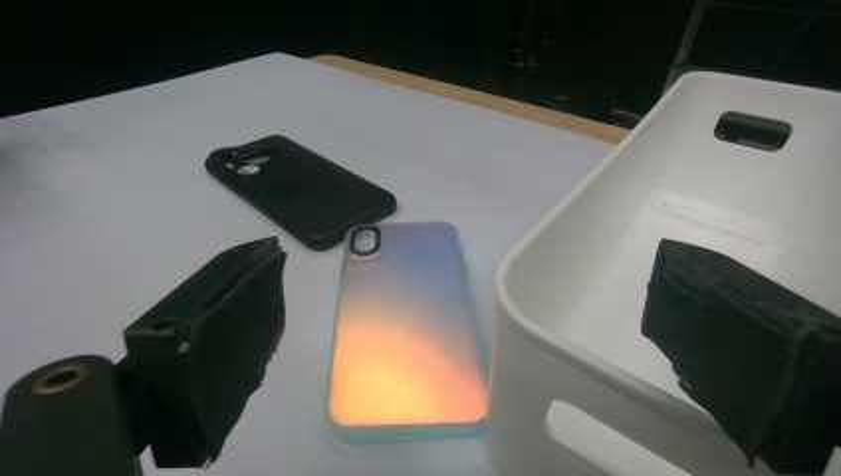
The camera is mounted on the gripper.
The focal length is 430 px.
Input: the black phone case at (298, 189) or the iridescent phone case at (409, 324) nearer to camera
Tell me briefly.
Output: The iridescent phone case.
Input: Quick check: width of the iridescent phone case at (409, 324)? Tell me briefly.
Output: roughly 7.3 centimetres
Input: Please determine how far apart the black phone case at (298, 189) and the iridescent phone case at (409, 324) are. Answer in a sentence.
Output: I'd say 15.0 centimetres.
